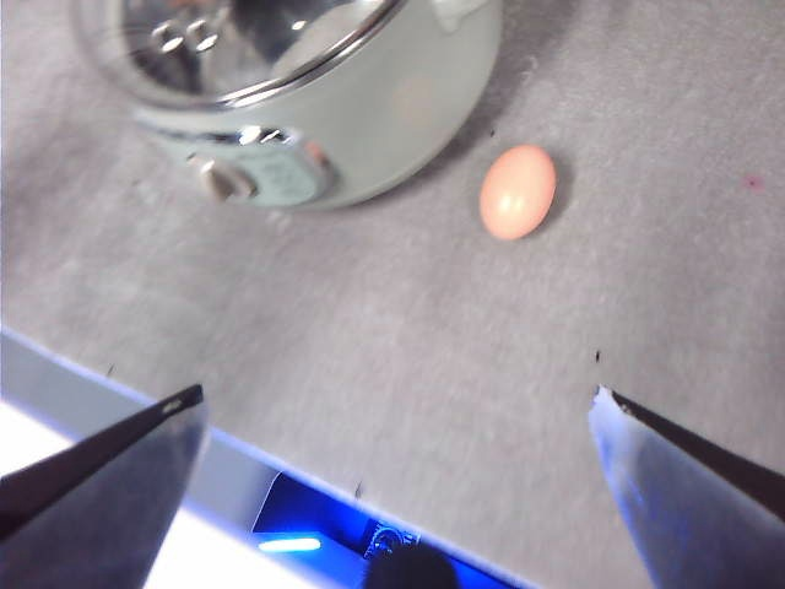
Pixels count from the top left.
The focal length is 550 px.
<question>If a detector's box slid from the lid onto the egg @ (519, 184) by mistake, did it slide right or left?
Options: left | right</question>
<answer>right</answer>
<question>Does the lid appear somewhere other than right of the photo's centre?
Options: yes | no</question>
<answer>yes</answer>
<question>In pixel coordinates with the origin at the top-left and y increasing downward, which has the smaller y value: the egg @ (519, 184) or the lid?
Options: the egg | the lid</question>
<answer>the lid</answer>
